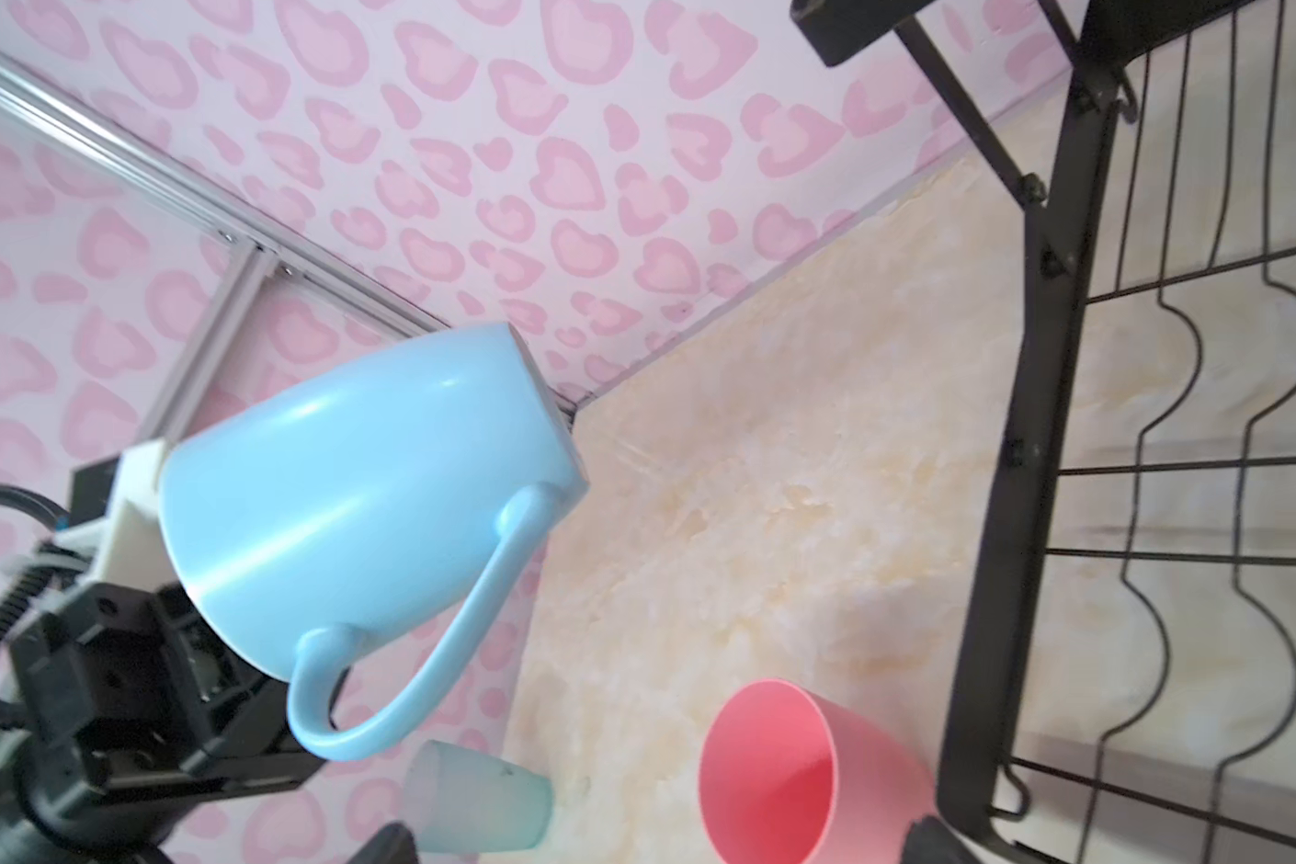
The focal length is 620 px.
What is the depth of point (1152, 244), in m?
0.308
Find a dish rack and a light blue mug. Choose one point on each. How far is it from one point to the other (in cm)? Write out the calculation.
Dish rack: pixel (1168, 10), depth ≈ 32.1 cm
Light blue mug: pixel (378, 496), depth ≈ 16.6 cm
Gap across the image ≈ 41.8 cm
Depth gap = 32.1 − 16.6 = 15.5 cm
Straight-line distance = √(gap across the image² + depth gap²) = √(41.8² + 15.5²) = 44.6 cm
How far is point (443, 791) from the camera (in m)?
0.490
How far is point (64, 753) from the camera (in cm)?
18.4
